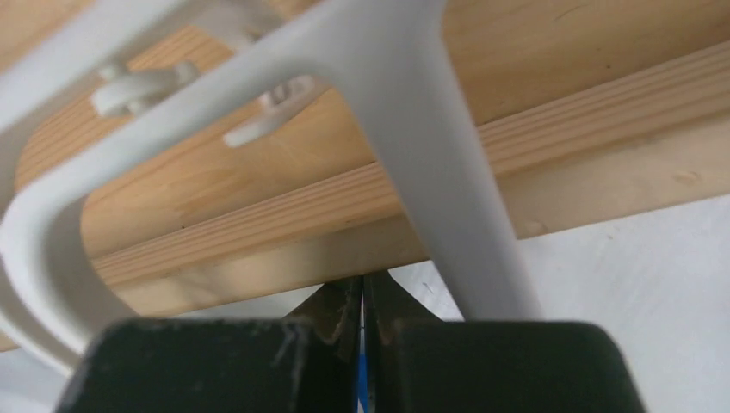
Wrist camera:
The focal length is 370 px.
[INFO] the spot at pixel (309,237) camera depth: 10.0 cm
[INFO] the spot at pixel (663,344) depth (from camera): 15.7 cm
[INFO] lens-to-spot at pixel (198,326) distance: 3.5 cm
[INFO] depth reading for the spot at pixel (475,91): 12.1 cm
